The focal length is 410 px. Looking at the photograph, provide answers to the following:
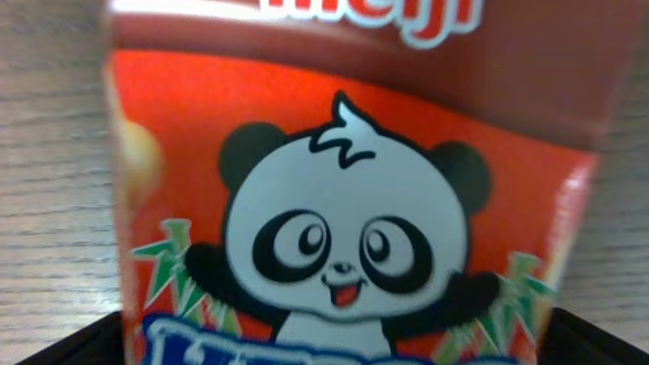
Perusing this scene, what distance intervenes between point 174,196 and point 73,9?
0.058 metres

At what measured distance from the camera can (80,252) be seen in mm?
99

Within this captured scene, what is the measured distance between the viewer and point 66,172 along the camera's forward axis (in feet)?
0.306

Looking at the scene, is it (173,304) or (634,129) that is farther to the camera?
(634,129)

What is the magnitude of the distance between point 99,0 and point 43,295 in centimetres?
7.1

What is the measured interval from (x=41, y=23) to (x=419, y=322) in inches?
3.63

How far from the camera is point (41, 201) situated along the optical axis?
0.312 feet

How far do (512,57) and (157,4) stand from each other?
1.61 inches

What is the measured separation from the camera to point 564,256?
0.318ft

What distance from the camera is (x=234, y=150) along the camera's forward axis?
5.0cm

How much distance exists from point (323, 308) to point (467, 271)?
1.9cm

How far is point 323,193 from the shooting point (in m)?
0.050

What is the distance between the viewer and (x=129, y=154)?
0.052 meters

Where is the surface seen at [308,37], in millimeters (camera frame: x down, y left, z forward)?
(-16, 2, 46)

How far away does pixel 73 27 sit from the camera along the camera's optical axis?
85 mm

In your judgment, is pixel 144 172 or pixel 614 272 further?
pixel 614 272

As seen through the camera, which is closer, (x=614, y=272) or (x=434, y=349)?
(x=434, y=349)

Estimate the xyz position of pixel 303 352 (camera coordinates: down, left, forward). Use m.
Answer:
(0.023, 0.003, 0.056)

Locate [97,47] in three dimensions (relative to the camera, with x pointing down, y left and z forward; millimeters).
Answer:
(-28, 47, 86)

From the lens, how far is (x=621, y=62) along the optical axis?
0.085 meters

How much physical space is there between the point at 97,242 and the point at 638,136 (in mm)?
126
